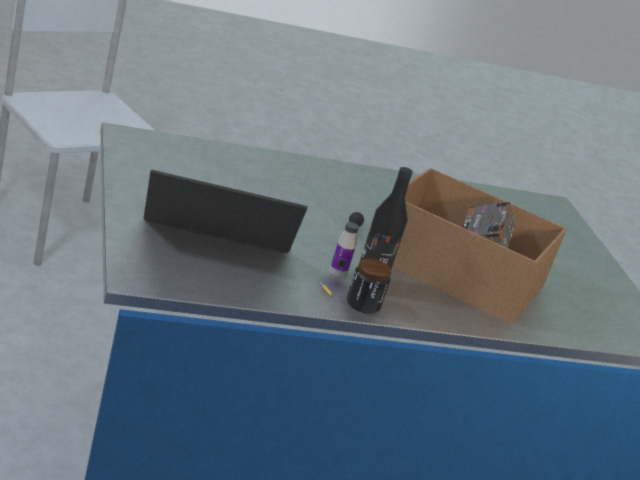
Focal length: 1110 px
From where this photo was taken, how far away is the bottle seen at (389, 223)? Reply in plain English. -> The bottle seen at (389, 223) appears at a camera distance of 2.47 m.
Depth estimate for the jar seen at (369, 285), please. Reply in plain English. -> The jar seen at (369, 285) appears at a camera distance of 2.42 m.
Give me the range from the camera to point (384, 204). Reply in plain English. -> Point (384, 204) sits 2.48 m from the camera.
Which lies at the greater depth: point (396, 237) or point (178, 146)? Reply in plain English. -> Depth comparison of point (396, 237) and point (178, 146): the farther is point (178, 146).
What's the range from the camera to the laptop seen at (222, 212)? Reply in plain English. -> The depth of the laptop seen at (222, 212) is 2.49 m.
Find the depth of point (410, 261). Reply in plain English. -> From the look of it, point (410, 261) is 2.66 m from the camera.
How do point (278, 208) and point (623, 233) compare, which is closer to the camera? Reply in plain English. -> Measured from the camera, the closer of point (278, 208) and point (623, 233) is point (278, 208).
